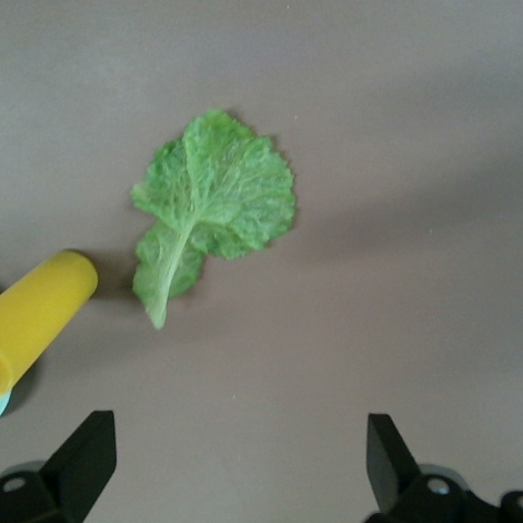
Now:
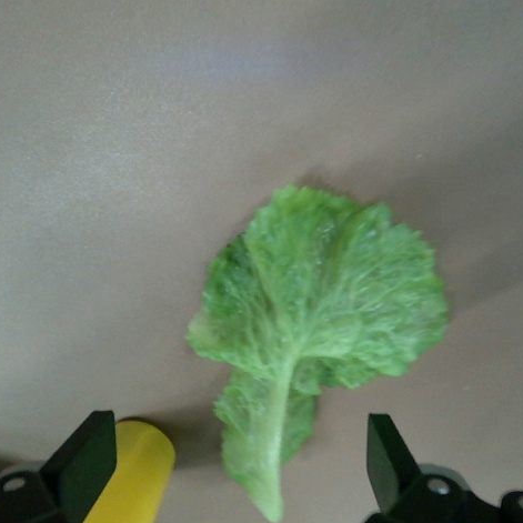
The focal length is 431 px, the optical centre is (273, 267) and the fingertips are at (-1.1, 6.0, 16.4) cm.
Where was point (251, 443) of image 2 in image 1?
[154, 272]
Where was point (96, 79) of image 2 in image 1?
[114, 11]
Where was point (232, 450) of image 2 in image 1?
[141, 275]
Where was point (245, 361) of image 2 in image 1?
[165, 214]
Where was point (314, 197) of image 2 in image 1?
[230, 122]
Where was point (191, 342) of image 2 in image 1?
[132, 195]
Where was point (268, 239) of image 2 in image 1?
[196, 136]
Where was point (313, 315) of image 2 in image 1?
[213, 195]
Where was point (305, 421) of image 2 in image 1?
[193, 270]
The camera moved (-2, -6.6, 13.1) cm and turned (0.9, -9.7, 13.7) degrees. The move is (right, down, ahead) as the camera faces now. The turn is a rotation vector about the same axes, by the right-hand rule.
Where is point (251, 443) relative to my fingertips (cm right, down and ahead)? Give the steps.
In image 1: (154, 272)
Lens distortion: small
Corrected for the turn = (154, 272) rotated by (-0.9, 9.7, -13.7) degrees = (234, 297)
Shift in y = 297 - 443 = -146 px
Pixels from centre = 297 - 267 = 30 px
Depth = (focal length * move down - pixels from centre * move ahead) / shift = (431 * (-6.6) - 30 * 13.1) / (-146) = (-2844.6 - 393) / (-146) = -3237.6 / (-146) = 22.2 cm
Right of the camera = (x - centre x) * depth / focal length = (251 - 273) * 22.2 / 431 = -1.1 cm
Down from the camera = (y - centre y) * depth / focal length = (443 - 267) * 22.2 / 431 = 9.1 cm
From the fingertips = (right, down, depth) - fingertips = (-1.1, 9.1, 22.2) - (-1.1, 6.0, 16.4) = (0.0, 3.1, 5.8) cm
Would closing now pinch that exact spot? no
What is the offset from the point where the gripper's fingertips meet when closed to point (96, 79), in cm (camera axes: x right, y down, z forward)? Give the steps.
In image 1: (114, 11)
Lens distortion: small
Corrected for the turn = (114, 11) rotated by (-0.9, 9.7, -13.7) degrees = (142, 67)
Shift in x = 142 - 96 = 46 px
Pixels from centre = 142 - 273 = -131 px
Depth = (focal length * move right - pixels from centre * move ahead) / shift = (431 * (-2) - (-131) * 13.1) / 46 = (-862 - (-1716.1)) / 46 = 854.1 / 46 = 18.6 cm
Right of the camera = (x - centre x) * depth / focal length = (96 - 273) * 18.6 / 431 = -7.6 cm
Down from the camera = (y - centre y) * depth / focal length = (79 - 267) * 18.6 / 431 = -8.1 cm
From the fingertips = (right, down, depth) - fingertips = (-7.6, -8.1, 18.6) - (-1.1, 6.0, 16.4) = (-6.5, -14.1, 2.2) cm
Would closing now pinch that exact spot? no
